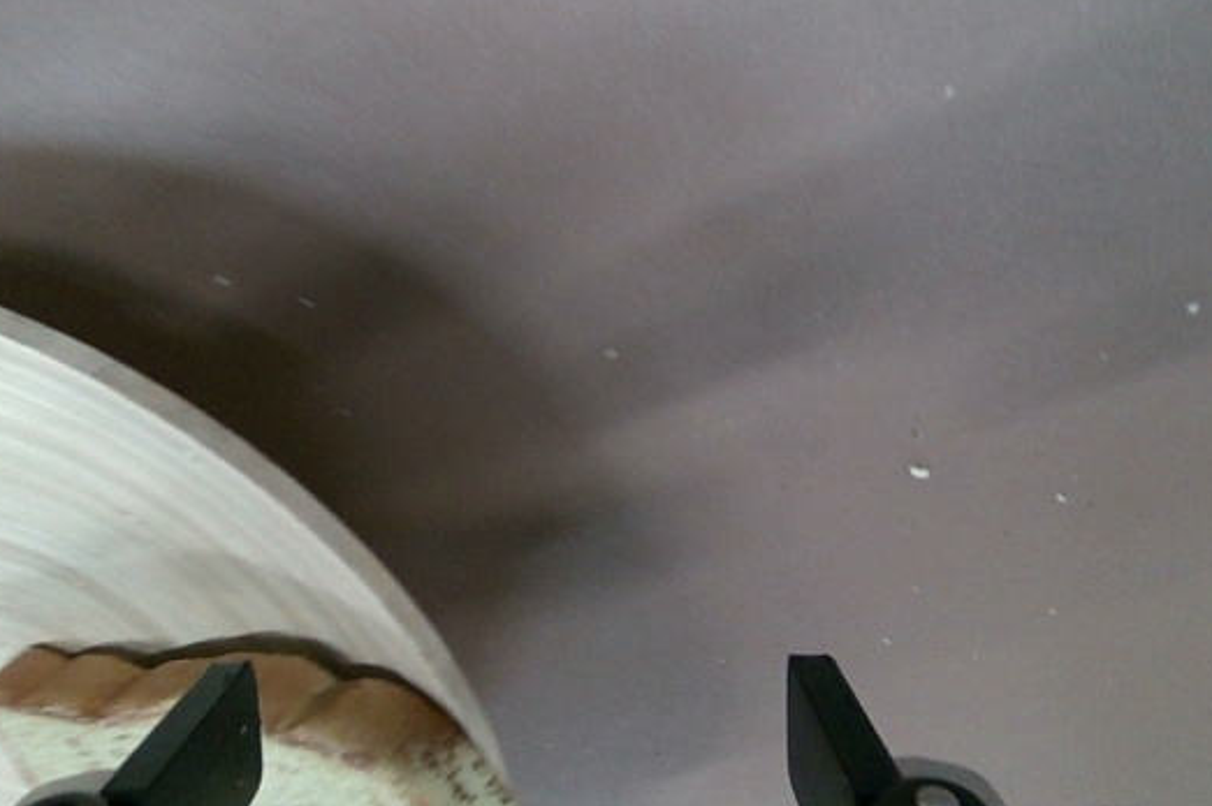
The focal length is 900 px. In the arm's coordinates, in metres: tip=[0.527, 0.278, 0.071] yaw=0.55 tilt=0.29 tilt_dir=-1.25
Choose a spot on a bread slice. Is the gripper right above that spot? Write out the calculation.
Bread slice: at (378, 802)
Where the gripper would land: (557, 470)
Error right in the picture: about -0.038 m
Error up in the picture: about -0.058 m
Picture right, in the arm's axes = (cos(yaw), sin(yaw)) = (cos(0.55), sin(0.55)) = (0.853, 0.523)
Picture up, in the arm's axes = (-sin(yaw), cos(yaw)) = (-0.523, 0.853)
Move = error right * picture right + error up * picture up = -0.038 * (0.853, 0.523) + (-0.058) * (-0.523, 0.853) = (-0.002, -0.069) m
Target = tip + move = (0.527, 0.278) + (-0.002, -0.069) = (0.525, 0.209) m
Distance to move = sqrt((-0.002)^2 + (-0.069)^2) = 0.069 m
Lined up (within 0.02 m)? 0.069 >= 0.02, so no
